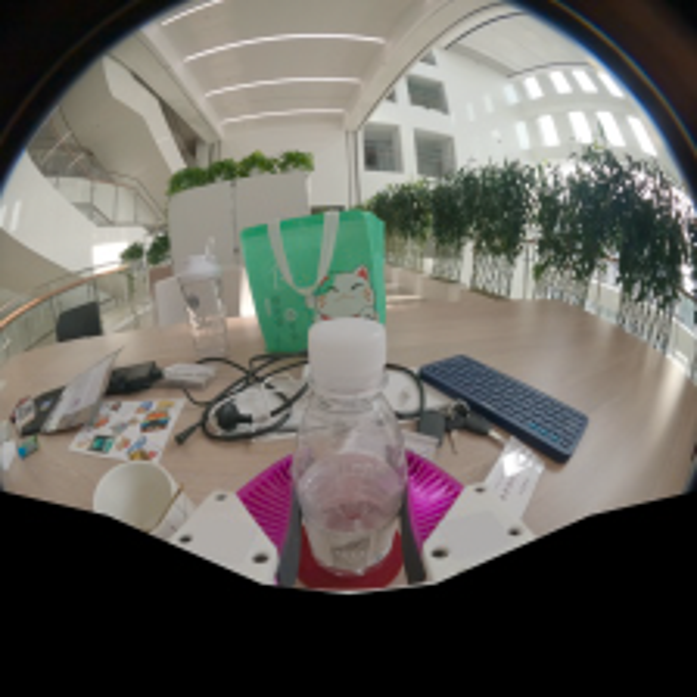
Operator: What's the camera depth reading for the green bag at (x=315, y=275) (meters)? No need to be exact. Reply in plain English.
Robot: The green bag at (x=315, y=275) lies at roughly 0.45 m from the camera.
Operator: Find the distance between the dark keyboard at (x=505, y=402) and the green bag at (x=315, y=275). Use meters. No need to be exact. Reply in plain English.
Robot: The estimated distance from the green bag at (x=315, y=275) to the dark keyboard at (x=505, y=402) is 0.36 m.
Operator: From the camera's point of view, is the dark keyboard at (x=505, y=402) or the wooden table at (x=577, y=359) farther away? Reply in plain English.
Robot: Between the wooden table at (x=577, y=359) and the dark keyboard at (x=505, y=402), the one lying at greater depth is the wooden table.
